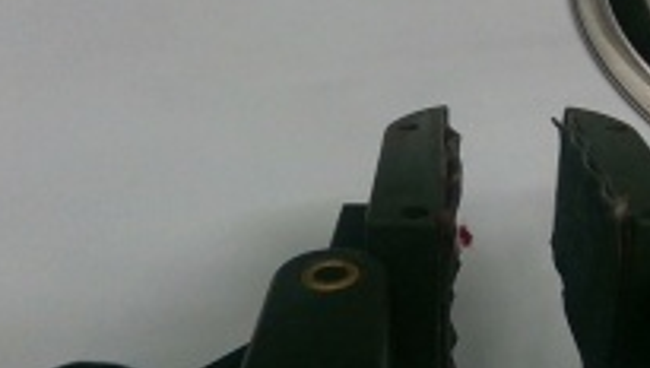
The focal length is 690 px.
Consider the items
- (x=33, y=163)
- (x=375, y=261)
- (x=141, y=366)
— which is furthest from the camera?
(x=33, y=163)

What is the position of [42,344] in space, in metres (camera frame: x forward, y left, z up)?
(0.123, 0.045, -0.026)

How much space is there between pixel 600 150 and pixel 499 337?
0.05 m

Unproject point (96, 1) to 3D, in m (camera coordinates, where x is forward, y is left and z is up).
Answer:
(0.175, 0.054, 0.045)

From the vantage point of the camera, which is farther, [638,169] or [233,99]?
[233,99]

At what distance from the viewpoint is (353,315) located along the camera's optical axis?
6.4 cm

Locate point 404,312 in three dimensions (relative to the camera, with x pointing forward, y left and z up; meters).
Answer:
(0.074, -0.009, -0.014)

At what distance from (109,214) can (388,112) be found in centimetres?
6.0

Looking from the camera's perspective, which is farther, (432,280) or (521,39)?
(521,39)

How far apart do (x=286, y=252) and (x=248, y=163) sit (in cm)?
2.2

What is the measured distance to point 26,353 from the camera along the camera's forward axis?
122 mm

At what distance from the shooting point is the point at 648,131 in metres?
0.14

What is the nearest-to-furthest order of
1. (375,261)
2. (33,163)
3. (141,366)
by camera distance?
1. (375,261)
2. (141,366)
3. (33,163)

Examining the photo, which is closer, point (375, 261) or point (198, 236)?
point (375, 261)

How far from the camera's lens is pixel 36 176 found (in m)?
0.14

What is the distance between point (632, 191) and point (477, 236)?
0.190ft

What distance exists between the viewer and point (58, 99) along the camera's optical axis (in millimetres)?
156

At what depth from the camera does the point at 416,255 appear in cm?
7.2

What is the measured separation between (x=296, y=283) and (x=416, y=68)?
0.328ft

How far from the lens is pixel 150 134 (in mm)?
149

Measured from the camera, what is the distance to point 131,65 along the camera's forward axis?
162mm

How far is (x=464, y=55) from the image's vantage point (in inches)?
6.34

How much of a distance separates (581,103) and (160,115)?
0.09 metres
